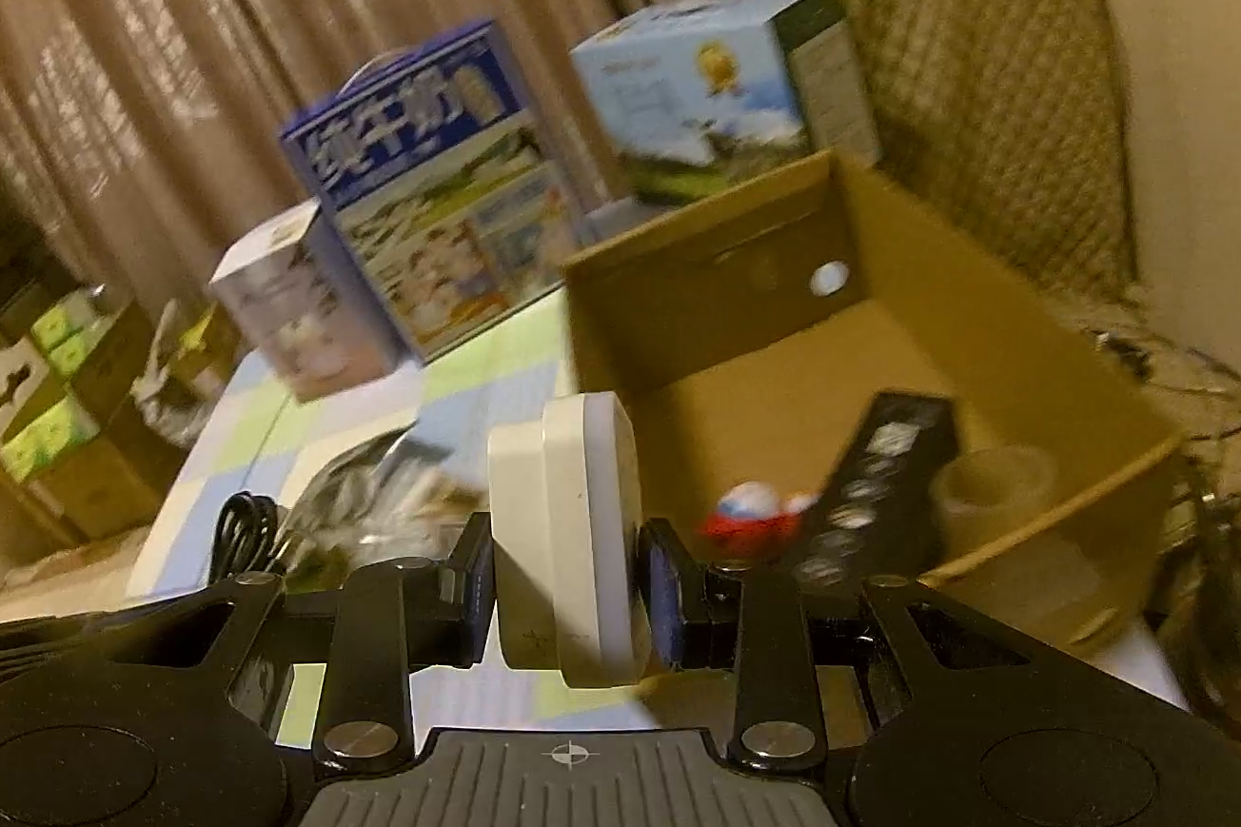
1. If I tell a helper to swap the white plug adapter with the black flat pack, in which direction would they carry the white plug adapter across the image, left or right?
Right.
2. If you average the pixel positions of the black flat pack and the white plug adapter, is the result to the left or right of the white plug adapter?
Right.
3. If this were one lens of a stereo pair, which would show the larger disparity between left and right images: the white plug adapter or the black flat pack?
The white plug adapter.
